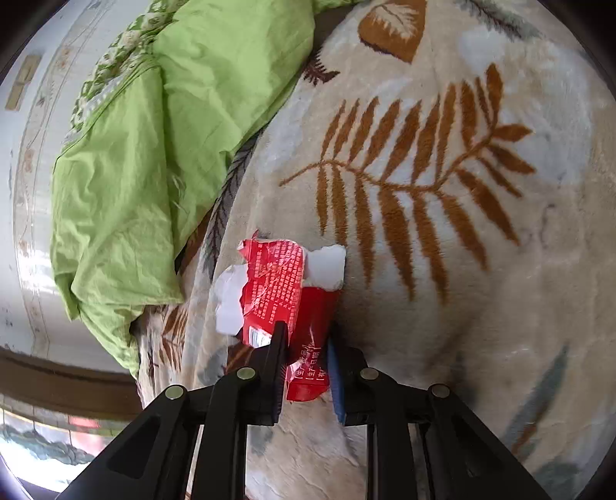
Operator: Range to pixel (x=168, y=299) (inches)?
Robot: I'd estimate 11in.
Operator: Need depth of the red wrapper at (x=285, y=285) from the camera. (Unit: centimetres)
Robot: Around 11cm.
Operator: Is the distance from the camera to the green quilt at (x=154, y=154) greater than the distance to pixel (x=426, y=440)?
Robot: Yes
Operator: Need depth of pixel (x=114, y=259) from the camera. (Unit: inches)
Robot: Estimated at 10in.
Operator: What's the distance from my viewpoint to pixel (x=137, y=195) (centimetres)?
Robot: It's 22cm away.
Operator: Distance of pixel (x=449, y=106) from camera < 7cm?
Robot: No
